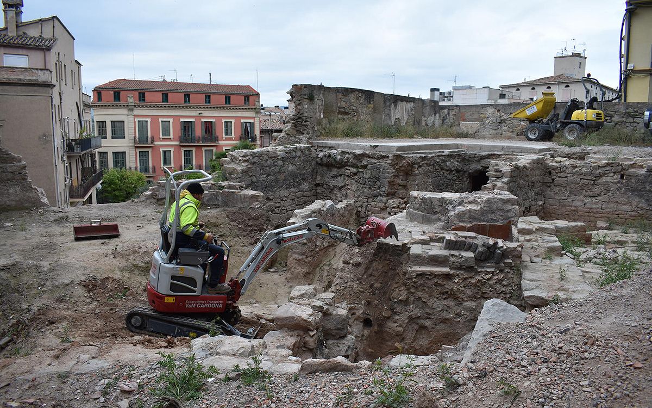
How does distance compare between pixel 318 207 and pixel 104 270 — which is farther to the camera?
pixel 318 207

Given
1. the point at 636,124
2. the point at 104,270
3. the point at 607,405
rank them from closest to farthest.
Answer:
the point at 607,405
the point at 104,270
the point at 636,124

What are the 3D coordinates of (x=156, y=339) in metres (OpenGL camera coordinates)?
(-1.89, -1.51, -5.70)

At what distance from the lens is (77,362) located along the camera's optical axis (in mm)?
4668

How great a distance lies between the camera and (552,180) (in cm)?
1123

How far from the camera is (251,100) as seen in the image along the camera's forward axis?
38500 millimetres

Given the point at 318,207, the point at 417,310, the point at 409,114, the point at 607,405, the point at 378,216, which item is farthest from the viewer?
the point at 409,114

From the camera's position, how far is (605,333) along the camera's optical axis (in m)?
3.71

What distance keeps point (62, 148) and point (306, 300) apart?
18.5 metres

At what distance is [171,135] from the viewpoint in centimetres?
3584

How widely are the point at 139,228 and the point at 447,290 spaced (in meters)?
6.21

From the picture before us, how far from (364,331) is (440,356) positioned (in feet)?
7.16

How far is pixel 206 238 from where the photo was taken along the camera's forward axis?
579 centimetres

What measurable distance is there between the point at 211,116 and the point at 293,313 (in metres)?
33.3

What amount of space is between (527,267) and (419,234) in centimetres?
144

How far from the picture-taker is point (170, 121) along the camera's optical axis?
3575cm

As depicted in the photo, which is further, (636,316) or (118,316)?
(118,316)

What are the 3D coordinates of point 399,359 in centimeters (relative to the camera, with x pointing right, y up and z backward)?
(63, -133, -437)

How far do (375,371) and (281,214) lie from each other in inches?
333

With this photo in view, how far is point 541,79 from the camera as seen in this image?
37.8 meters

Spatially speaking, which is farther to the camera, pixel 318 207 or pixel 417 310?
pixel 318 207

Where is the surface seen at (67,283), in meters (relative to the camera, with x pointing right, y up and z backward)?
(-3.63, -1.11, -7.14)

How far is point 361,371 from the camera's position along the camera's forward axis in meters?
4.06
